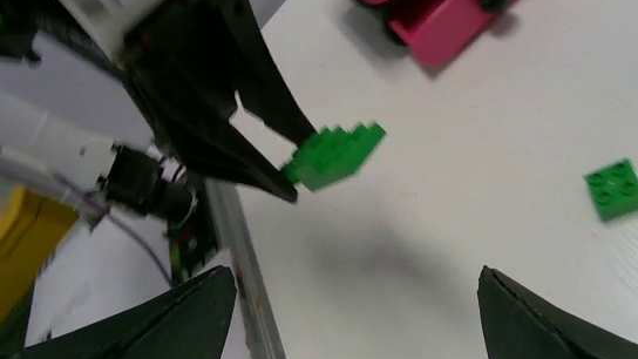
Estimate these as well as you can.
the green lego at (616, 190) along-axis offset from the gripper tips: 13.6 centimetres.
the green lego at (616, 190) L/R of the gripper: Right.
